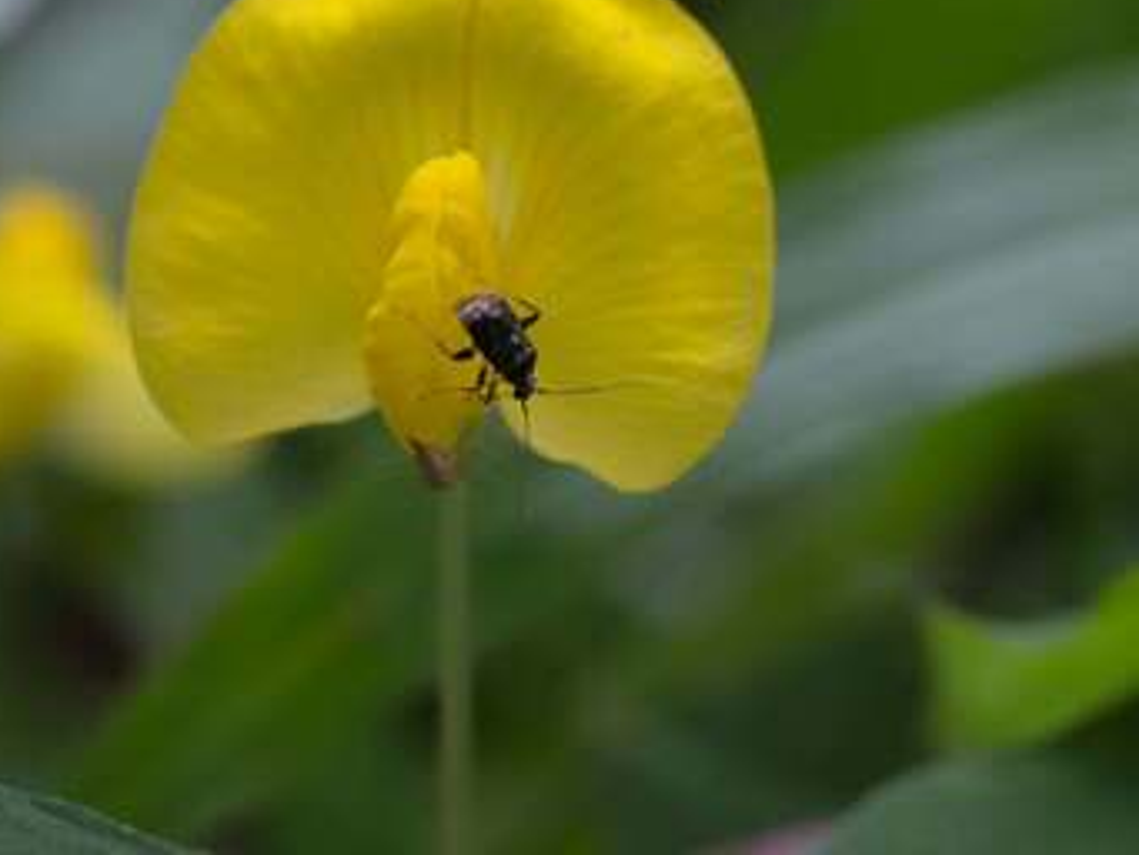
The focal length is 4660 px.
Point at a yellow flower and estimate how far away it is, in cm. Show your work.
Location: (449, 205)
Edge pixels: (141, 185), (769, 232)
Apparent span = √((769 - 141)² + (232 - 185)²) = 630 px
Actual span ≈ 1.5 cm
Distance from the camera = focal length · actual span / apparent span = 4660 · 1.5 / 630 = 11.1 cm
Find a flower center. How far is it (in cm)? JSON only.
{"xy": [429, 308], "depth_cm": 11.0}
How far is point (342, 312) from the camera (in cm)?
11.3
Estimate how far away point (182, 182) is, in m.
0.11
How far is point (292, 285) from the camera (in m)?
0.11
